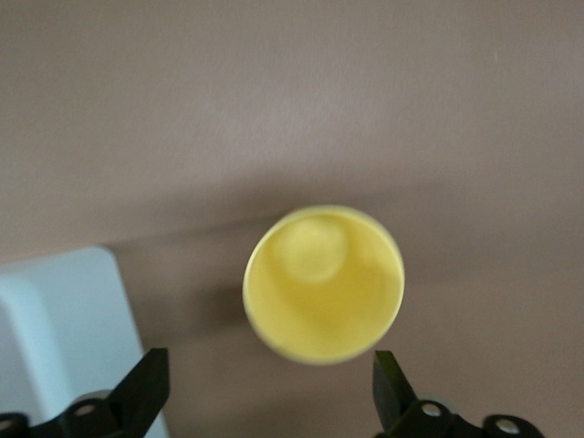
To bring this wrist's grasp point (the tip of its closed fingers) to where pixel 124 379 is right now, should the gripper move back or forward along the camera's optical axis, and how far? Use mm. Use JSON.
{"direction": "back", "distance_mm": 42}

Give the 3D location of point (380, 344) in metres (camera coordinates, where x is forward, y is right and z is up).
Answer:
(0.268, 0.065, -0.092)

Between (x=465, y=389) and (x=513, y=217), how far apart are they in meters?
0.140

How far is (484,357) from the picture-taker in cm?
27.5

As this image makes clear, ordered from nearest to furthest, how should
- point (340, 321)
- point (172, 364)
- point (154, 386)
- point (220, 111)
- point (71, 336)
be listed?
point (154, 386), point (71, 336), point (340, 321), point (220, 111), point (172, 364)

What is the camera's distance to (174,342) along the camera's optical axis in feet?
0.843

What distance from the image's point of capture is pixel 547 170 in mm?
252

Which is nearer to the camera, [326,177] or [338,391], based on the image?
[326,177]

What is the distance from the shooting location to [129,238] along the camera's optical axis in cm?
24.1

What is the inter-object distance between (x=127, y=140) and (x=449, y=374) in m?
0.293

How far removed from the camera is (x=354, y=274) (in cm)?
22.6

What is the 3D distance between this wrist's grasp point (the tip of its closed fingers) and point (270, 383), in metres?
0.120

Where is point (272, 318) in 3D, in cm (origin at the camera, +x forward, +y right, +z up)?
(19.4, -1.2, -5.2)

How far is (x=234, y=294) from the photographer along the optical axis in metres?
0.253

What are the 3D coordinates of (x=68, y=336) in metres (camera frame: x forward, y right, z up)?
(0.168, -0.108, -0.054)

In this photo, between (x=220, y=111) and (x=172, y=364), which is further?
(x=172, y=364)

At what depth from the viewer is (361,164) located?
0.243 metres

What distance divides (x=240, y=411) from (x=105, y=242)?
0.530 ft

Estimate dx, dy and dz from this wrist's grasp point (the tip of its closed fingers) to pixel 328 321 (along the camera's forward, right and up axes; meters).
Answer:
(0.044, 0.030, 0.004)

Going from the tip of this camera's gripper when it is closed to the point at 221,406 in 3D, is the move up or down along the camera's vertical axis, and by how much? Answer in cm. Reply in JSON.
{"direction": "down", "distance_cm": 7.8}

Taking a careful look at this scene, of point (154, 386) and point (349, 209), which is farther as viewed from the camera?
point (349, 209)

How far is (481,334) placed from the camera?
272mm

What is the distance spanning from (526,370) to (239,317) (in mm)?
231

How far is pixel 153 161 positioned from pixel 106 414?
0.168 m

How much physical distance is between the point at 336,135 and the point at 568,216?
7.23 inches

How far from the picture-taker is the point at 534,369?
0.919 ft

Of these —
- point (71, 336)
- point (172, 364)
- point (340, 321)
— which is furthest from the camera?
point (172, 364)
